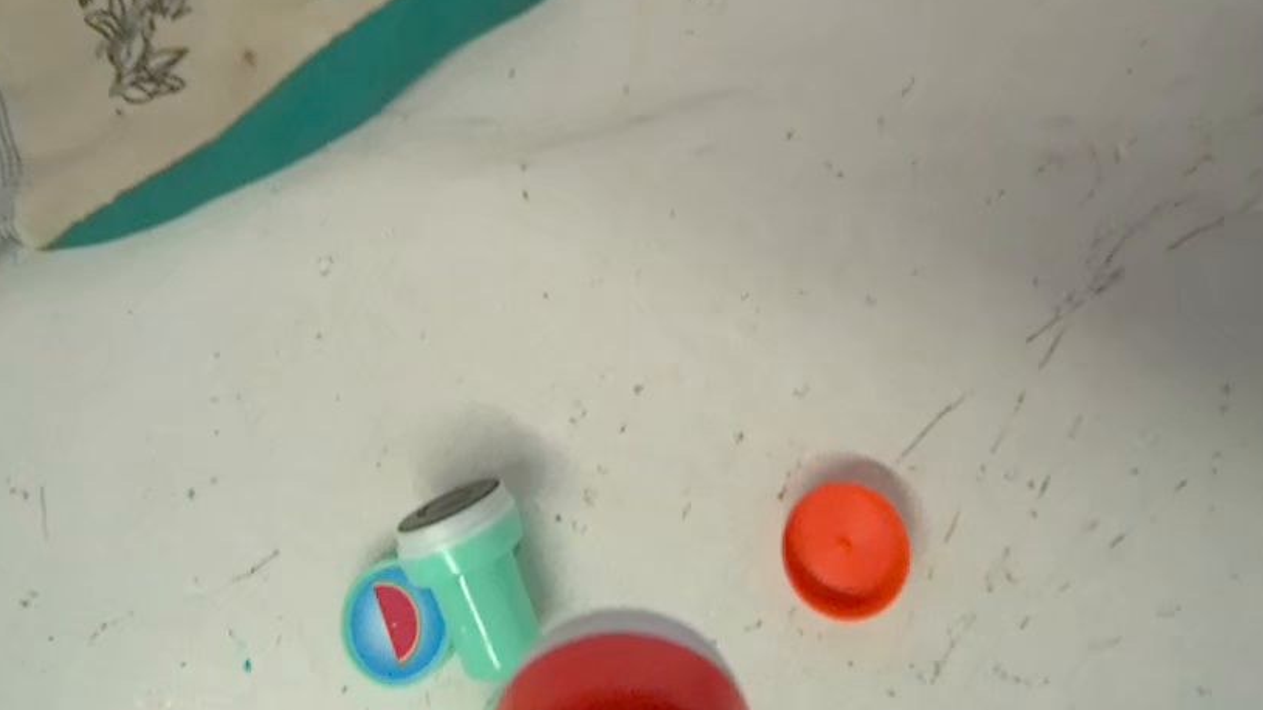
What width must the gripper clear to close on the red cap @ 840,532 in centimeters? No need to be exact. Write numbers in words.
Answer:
Three centimetres
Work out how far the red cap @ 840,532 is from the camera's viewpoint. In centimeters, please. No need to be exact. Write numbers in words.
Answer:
Twenty-three centimetres
